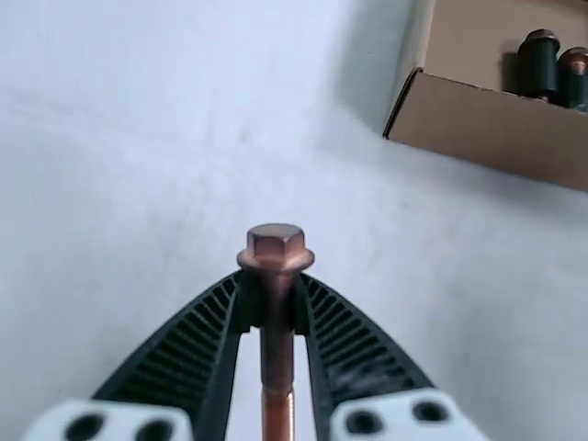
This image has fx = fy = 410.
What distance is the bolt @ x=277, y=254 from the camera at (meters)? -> 0.123 meters
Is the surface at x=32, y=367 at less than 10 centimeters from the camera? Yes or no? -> No
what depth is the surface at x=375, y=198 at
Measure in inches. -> 8.4 inches
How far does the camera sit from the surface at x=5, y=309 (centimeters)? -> 17.6 centimeters
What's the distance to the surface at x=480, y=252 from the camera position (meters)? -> 0.203 meters
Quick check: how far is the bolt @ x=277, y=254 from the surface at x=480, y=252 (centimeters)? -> 12.5 centimeters
